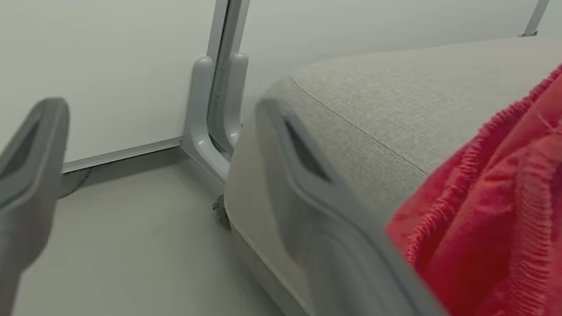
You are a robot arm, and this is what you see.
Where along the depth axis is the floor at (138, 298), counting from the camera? From the viewpoint of this photo, the floor at (138, 298) is 70.9 centimeters away.
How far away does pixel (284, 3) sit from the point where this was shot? The camera is separated from pixel (284, 3) by 90.0 centimeters.
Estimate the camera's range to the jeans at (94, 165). I'd need a view that shows the jeans, and this one doesn't.
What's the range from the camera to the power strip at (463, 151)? This photo doesn't show any power strip.
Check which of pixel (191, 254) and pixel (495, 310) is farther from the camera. Of pixel (191, 254) and pixel (495, 310), the one with the larger depth is pixel (191, 254).
